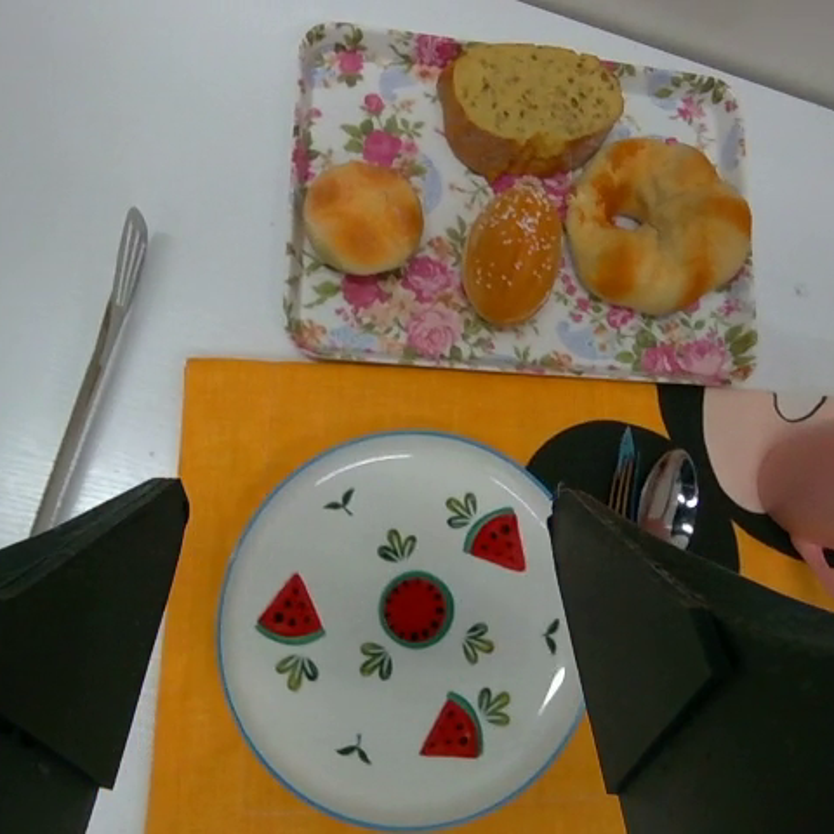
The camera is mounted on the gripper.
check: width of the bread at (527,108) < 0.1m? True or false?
True
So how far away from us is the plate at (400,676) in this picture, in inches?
Around 14.3in
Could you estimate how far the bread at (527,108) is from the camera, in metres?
Around 0.409m
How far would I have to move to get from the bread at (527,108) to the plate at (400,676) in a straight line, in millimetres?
Around 337mm
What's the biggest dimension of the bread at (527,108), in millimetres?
Around 110mm
